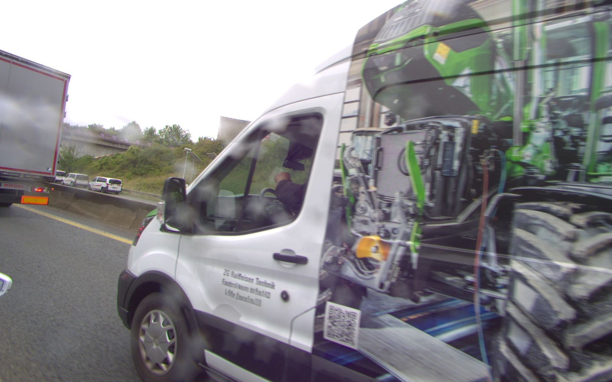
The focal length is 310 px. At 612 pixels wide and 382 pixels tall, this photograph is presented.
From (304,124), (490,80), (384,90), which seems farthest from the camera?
(304,124)

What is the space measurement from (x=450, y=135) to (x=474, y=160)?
14cm

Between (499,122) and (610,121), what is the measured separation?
1.05ft

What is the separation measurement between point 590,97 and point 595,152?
0.24 m

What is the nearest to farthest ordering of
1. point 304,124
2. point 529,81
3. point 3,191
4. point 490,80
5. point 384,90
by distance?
1. point 529,81
2. point 490,80
3. point 384,90
4. point 304,124
5. point 3,191

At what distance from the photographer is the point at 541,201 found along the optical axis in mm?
1108

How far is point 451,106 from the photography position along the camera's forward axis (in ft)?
4.50

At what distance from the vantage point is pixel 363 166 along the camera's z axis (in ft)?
4.92

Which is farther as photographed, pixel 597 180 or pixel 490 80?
pixel 490 80

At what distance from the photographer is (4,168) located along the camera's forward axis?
7742 millimetres

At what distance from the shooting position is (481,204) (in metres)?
1.20

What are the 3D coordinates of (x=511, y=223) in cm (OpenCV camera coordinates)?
(73, 8, 112)

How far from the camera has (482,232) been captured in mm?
1323

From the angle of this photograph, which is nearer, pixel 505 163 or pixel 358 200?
pixel 505 163

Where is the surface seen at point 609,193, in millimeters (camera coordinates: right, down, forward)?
(1072, -22, 1115)

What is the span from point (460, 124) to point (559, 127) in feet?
1.03

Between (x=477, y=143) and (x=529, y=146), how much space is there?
0.29 metres

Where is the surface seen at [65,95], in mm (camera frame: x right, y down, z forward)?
(-6686, -2778, 8697)

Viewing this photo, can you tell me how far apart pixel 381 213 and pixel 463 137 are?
0.48 m

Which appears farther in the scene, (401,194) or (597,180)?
(401,194)

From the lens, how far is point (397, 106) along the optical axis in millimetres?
1560

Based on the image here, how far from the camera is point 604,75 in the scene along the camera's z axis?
105cm

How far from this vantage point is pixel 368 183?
1403 millimetres
